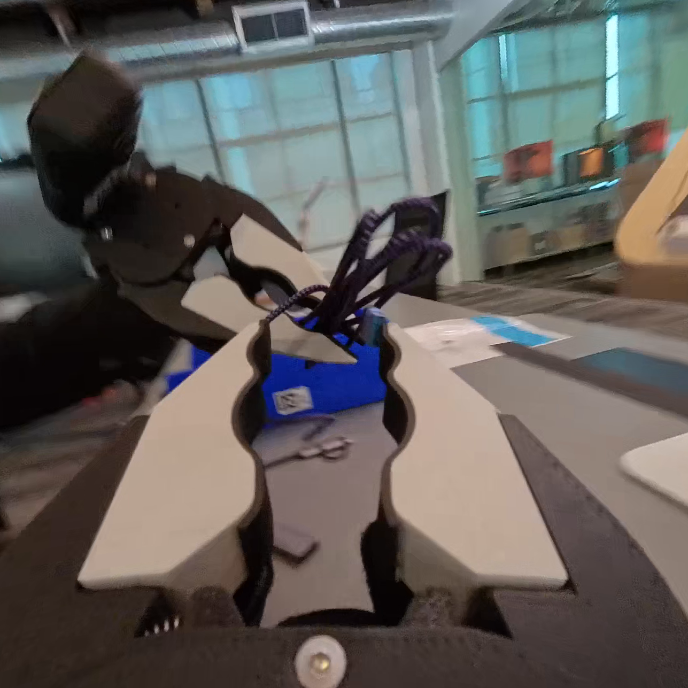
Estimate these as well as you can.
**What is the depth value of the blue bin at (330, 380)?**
542 millimetres.

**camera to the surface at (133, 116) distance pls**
173 millimetres.

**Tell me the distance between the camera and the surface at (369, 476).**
400 millimetres.

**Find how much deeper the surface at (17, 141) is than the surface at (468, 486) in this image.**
4172 millimetres.

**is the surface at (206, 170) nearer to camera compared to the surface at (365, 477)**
No.

